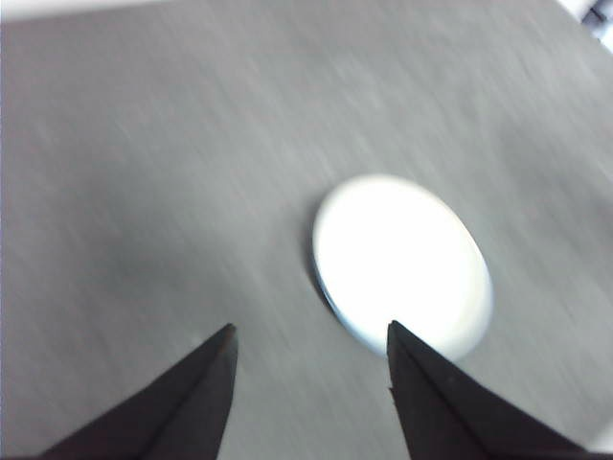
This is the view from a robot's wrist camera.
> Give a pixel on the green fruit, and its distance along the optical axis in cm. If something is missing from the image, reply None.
None
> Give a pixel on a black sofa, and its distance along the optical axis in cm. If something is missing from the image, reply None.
None
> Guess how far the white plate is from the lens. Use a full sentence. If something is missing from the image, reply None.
The z-distance from the camera to the white plate is 49.4 cm.
